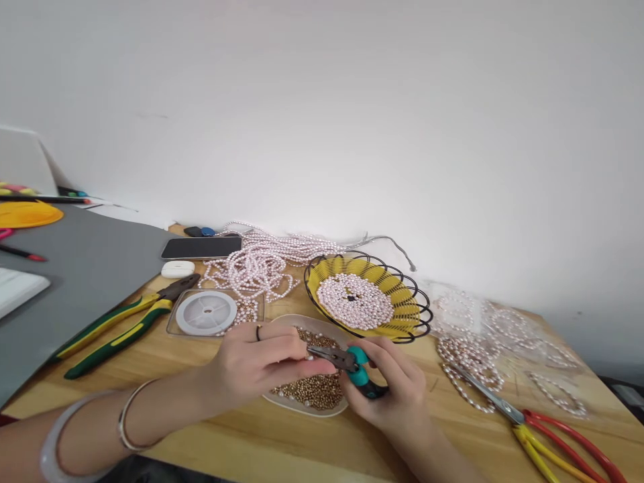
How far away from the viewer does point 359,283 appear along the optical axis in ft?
1.404

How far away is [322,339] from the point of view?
318mm

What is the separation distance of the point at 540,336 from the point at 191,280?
2.220 feet

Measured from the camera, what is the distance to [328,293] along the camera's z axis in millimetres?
380

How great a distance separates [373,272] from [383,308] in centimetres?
9.5

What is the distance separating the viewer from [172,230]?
1.377 ft

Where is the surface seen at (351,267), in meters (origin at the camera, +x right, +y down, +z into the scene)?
(0.058, 0.072, 0.450)

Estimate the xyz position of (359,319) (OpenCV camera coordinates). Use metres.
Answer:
(0.058, 0.167, 0.348)

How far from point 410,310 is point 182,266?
40.6cm

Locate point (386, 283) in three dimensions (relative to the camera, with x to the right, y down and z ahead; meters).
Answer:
(0.122, 0.110, 0.434)

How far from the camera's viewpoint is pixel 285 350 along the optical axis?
6.05 inches

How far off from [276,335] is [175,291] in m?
0.226

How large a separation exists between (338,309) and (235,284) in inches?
6.95

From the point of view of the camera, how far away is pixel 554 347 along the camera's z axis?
1.546ft

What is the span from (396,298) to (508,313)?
0.924ft

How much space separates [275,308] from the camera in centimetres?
34.0

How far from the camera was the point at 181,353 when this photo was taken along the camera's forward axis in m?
0.244

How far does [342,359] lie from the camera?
193 mm
